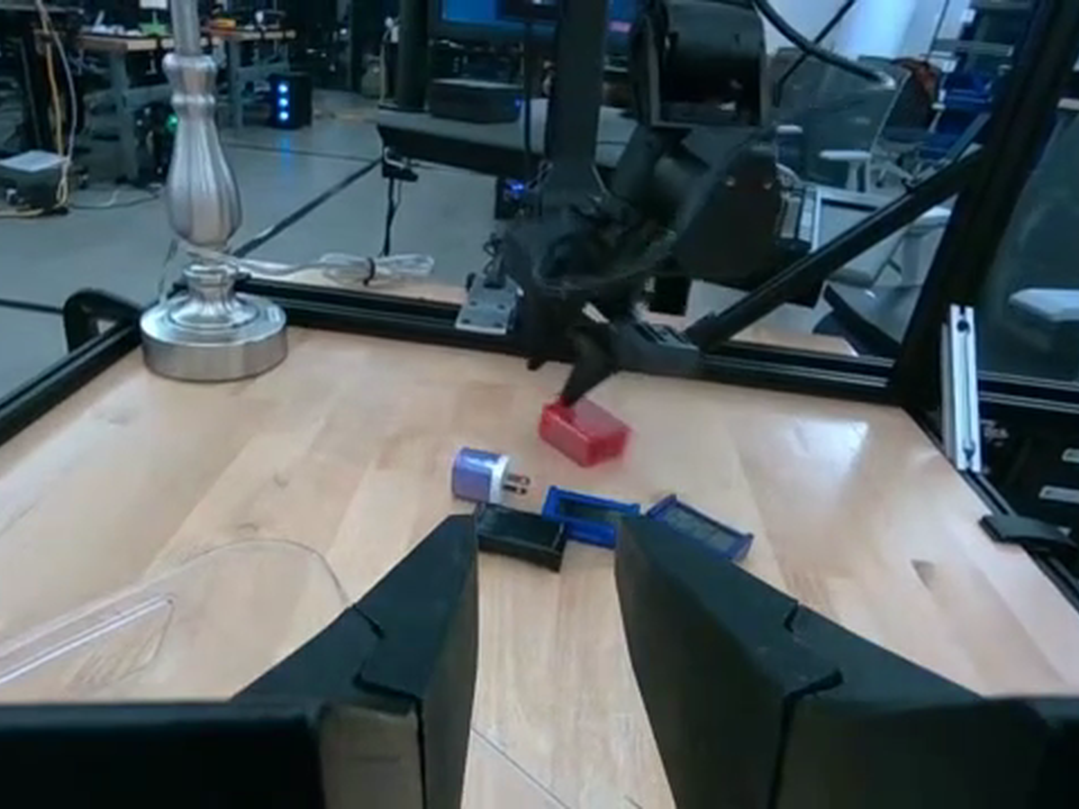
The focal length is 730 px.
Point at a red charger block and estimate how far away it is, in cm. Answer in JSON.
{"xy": [583, 428], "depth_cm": 55.7}
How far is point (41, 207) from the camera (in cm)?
378.9
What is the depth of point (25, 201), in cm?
372.1
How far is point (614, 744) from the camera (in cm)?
34.0
